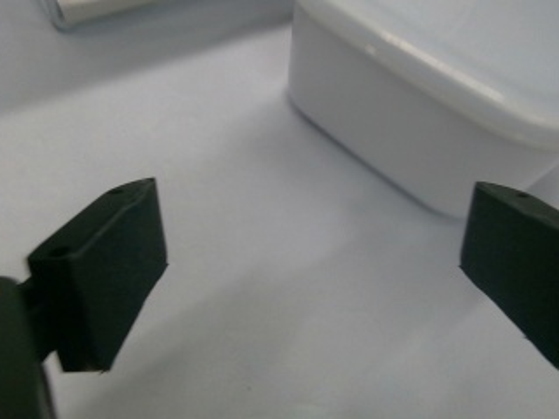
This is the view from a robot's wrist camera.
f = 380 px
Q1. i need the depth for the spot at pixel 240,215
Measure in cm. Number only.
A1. 14.8

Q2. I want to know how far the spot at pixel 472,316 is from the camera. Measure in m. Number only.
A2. 0.135

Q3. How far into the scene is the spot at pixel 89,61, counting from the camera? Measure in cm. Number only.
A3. 18.3

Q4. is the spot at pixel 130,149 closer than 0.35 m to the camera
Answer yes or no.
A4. Yes

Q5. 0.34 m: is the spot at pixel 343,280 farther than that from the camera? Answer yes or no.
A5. No

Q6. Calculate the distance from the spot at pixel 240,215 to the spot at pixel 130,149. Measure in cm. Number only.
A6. 5.6

